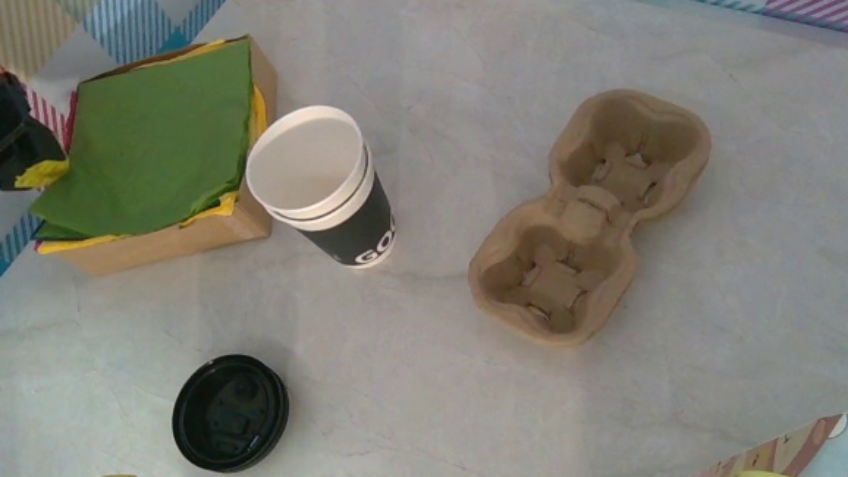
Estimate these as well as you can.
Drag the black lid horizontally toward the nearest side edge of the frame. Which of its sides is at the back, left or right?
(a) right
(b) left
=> (a)
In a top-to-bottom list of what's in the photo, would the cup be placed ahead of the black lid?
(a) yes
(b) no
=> (a)
